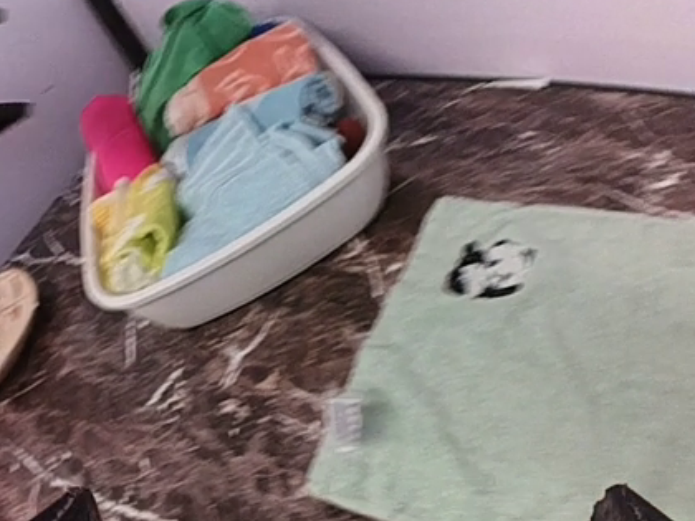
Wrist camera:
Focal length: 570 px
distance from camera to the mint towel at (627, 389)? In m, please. Around 0.293 m
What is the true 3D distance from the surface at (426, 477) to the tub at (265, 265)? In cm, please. Around 19.2 cm
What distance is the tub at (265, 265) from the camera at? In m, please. Around 0.414 m
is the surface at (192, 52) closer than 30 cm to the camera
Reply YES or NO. NO
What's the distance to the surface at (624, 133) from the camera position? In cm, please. Around 41.6 cm
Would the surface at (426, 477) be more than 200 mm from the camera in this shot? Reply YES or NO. YES
